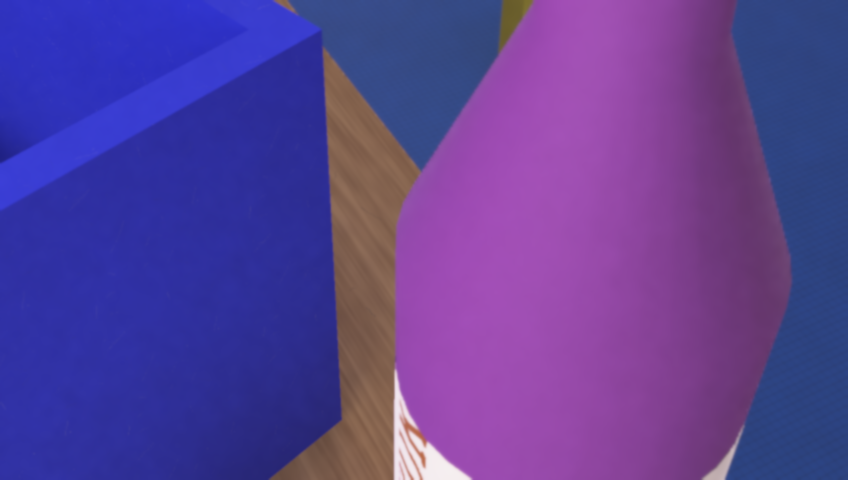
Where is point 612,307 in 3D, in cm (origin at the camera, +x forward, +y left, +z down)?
(19.0, -3.1, 1.1)

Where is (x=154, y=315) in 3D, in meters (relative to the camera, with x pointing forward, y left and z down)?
(0.307, 0.072, 0.020)

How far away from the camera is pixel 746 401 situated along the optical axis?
8.69 inches

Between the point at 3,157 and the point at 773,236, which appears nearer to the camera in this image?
the point at 773,236

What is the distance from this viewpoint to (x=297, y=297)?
1.167ft

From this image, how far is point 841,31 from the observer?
1.878 m

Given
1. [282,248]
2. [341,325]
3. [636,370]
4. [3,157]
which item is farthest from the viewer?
[3,157]

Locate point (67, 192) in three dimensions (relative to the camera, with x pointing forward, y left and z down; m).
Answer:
(0.261, 0.081, -0.011)

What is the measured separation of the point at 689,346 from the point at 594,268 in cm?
2.3

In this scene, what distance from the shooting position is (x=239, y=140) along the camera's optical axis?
297 mm

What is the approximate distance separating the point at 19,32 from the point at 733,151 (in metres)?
0.298

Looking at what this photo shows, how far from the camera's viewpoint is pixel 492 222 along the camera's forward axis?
0.638 feet

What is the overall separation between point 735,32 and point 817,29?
137 millimetres

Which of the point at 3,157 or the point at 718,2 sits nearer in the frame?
the point at 718,2

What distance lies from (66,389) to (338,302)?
0.572ft

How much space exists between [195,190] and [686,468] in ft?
0.468

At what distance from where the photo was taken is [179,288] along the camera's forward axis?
310mm

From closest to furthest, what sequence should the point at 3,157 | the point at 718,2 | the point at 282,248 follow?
the point at 718,2
the point at 282,248
the point at 3,157

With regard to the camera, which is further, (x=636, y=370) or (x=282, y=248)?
(x=282, y=248)

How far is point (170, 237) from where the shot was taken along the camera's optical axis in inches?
11.66

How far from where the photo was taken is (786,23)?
1891 mm

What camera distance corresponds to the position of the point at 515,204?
19.0cm

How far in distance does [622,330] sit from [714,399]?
2.7cm
